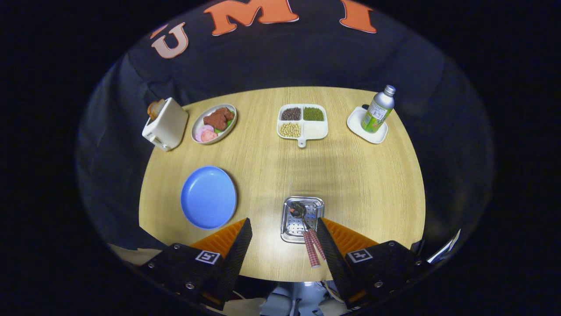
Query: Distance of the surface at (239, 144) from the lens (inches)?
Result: Approximately 17.4 in.
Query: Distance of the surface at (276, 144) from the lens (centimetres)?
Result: Approximately 42.4 cm.
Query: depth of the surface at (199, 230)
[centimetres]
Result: Approximately 33.4 cm.
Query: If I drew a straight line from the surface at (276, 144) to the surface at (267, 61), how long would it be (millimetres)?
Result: Approximately 448 mm.
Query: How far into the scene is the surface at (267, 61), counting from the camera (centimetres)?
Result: Approximately 46.7 cm.
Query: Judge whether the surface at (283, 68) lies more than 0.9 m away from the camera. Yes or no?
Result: No.
